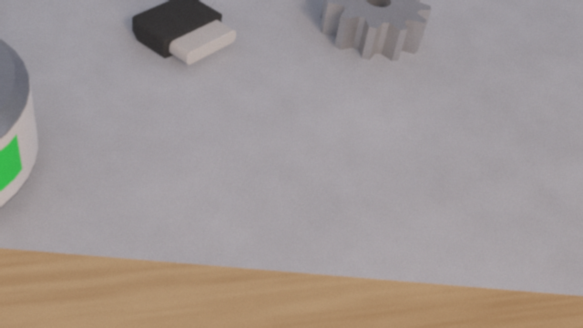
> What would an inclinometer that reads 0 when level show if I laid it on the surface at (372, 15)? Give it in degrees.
0
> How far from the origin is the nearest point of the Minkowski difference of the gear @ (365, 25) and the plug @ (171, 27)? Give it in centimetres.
4
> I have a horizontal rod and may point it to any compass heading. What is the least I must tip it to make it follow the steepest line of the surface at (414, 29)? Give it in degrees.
90
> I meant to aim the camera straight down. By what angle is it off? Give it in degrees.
48
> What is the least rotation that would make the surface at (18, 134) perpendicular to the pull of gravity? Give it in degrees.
90
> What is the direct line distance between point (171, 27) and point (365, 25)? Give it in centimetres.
9
